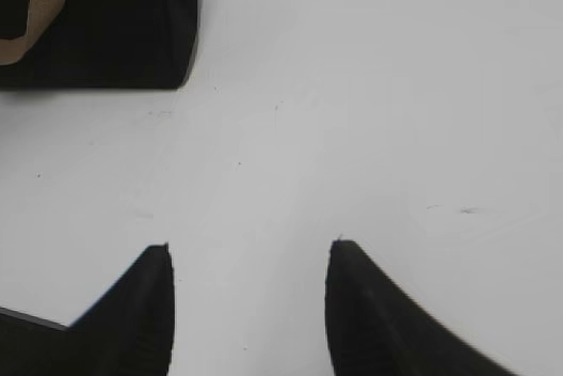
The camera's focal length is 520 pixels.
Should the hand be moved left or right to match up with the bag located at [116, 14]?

It's left for the bag located at [116, 14].

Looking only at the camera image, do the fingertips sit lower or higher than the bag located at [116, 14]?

The fingertips are lower in the camera image.

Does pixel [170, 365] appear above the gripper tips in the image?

No.

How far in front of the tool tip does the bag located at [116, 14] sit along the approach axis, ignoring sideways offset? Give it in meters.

Around 0.310 m forward.

